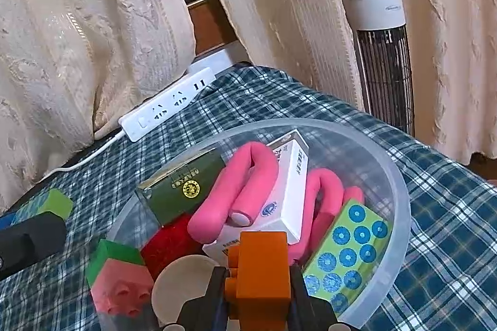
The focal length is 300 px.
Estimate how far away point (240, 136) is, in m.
0.267
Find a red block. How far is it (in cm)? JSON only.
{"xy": [169, 245], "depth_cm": 20.4}
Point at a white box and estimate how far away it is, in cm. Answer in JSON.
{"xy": [294, 177], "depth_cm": 18.3}
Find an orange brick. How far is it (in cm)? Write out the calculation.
Position in the image: (260, 281)
Edge pixels: (224, 282), (290, 282)
Size in the image = 290 - 224 = 66 px
True size ≈ 2.4 cm
Distance from the camera = focal length × true size / size in the image = 300 × 2.4 / 66 = 10.9 cm
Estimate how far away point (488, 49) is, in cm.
68.8
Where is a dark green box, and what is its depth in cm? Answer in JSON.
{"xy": [184, 187], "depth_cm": 20.6}
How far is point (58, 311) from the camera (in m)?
0.225
